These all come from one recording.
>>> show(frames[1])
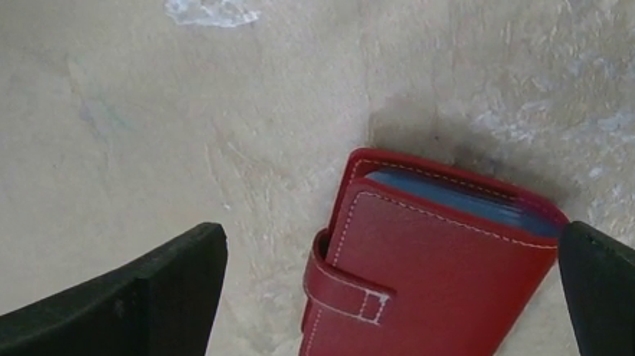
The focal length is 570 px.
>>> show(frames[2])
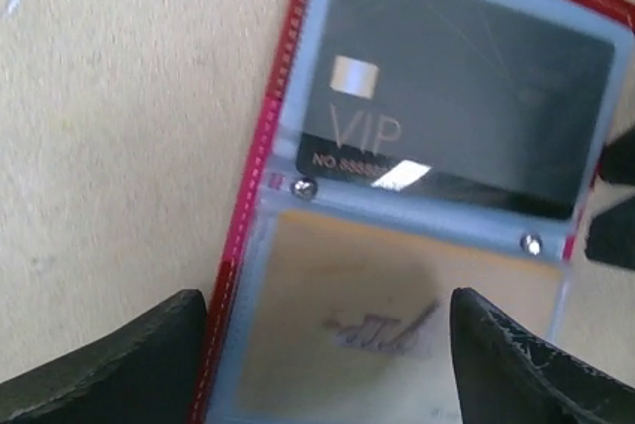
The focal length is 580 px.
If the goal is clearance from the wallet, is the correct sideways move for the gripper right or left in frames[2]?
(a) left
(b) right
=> (a) left
